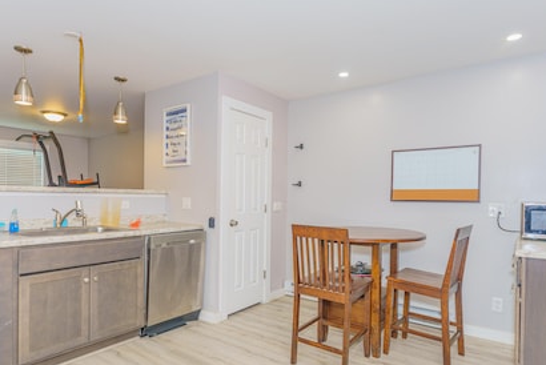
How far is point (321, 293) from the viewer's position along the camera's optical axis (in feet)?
8.02

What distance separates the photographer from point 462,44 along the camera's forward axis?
2791 mm

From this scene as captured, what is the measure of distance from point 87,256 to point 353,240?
73.9 inches

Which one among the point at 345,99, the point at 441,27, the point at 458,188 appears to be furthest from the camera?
the point at 345,99

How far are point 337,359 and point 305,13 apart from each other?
2428mm

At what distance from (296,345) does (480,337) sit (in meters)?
1.72

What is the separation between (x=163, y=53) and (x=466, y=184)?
284cm

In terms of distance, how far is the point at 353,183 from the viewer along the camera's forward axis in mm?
3801

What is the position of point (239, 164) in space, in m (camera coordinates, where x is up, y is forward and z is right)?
(0.17, 3.59, -0.35)

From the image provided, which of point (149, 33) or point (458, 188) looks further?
point (458, 188)

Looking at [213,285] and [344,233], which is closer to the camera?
[344,233]

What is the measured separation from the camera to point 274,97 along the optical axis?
4139 mm

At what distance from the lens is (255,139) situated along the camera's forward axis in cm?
382

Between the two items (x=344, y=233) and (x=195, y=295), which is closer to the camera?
(x=344, y=233)

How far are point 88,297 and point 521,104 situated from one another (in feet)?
12.2

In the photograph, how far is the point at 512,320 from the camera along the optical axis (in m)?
2.89

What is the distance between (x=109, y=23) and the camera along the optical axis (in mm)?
2495

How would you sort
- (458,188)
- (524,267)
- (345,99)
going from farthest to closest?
(345,99) > (458,188) > (524,267)

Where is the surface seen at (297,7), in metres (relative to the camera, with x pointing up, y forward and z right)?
(1.09, 2.29, 0.15)

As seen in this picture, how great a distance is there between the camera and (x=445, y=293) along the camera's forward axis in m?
2.36

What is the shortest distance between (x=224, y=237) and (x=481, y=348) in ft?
7.70

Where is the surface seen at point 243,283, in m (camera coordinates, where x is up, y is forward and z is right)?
(-1.05, 3.59, -0.31)

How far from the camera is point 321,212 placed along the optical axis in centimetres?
400
